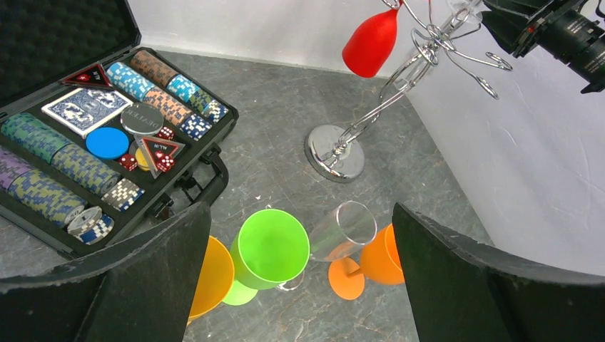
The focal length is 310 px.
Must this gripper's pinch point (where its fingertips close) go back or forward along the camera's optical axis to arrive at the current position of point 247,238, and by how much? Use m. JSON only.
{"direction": "forward", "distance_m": 0.233}

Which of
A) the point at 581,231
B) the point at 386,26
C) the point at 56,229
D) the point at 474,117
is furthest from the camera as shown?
the point at 474,117

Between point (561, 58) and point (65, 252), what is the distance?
71.5cm

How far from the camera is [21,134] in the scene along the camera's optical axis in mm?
373

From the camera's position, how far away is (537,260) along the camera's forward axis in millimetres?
750

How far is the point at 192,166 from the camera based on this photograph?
18.74 inches

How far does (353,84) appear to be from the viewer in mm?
877

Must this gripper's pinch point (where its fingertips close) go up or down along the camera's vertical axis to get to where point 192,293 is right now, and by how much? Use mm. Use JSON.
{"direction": "down", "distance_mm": 31}

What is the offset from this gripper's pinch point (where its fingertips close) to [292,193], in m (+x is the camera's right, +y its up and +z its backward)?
(-0.026, -0.022, -0.438)

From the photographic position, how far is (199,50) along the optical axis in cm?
68.5

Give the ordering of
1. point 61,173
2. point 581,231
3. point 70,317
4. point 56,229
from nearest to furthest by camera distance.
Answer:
1. point 70,317
2. point 56,229
3. point 61,173
4. point 581,231

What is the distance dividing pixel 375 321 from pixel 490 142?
58.5 cm

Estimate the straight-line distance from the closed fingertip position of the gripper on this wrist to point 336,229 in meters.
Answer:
0.194

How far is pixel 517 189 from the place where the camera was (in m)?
0.774

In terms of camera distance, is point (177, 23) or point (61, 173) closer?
point (61, 173)

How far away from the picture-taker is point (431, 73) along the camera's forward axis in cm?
95.2

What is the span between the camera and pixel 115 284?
0.073 m

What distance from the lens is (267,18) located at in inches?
27.03

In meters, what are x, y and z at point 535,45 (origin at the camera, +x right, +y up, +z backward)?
(0.357, 0.199, -0.477)

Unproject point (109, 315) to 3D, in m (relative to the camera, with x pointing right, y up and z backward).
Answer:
(-0.046, -0.033, -0.071)

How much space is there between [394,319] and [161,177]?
18.01 inches

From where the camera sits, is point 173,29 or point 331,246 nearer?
point 331,246

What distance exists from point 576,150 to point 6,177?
3.254 feet

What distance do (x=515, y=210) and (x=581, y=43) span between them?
0.474m

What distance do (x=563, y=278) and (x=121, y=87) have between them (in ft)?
1.831

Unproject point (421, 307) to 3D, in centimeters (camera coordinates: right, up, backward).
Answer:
(4.2, -5.0, -11.3)

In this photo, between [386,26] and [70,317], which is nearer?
[70,317]
